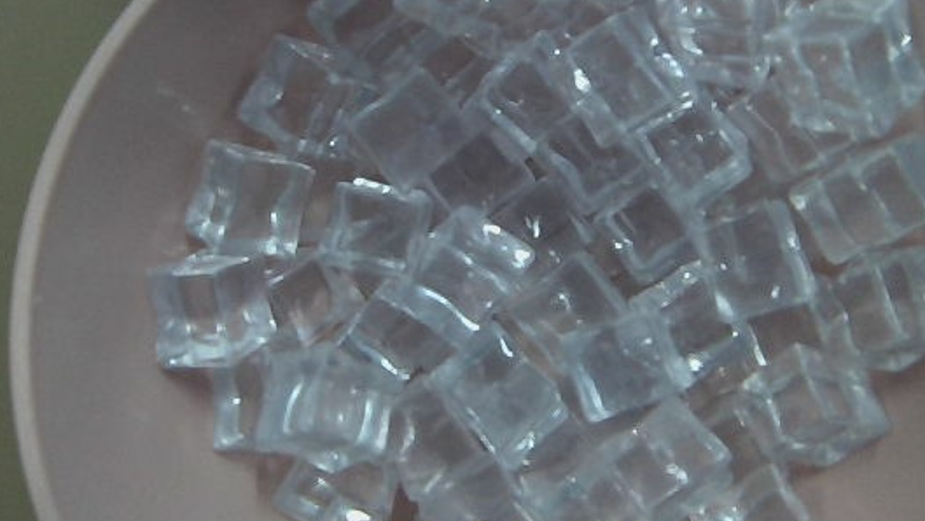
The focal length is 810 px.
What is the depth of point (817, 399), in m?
0.189
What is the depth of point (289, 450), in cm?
18.0
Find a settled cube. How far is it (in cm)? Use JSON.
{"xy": [207, 296], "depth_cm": 18.8}
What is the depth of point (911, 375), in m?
0.183
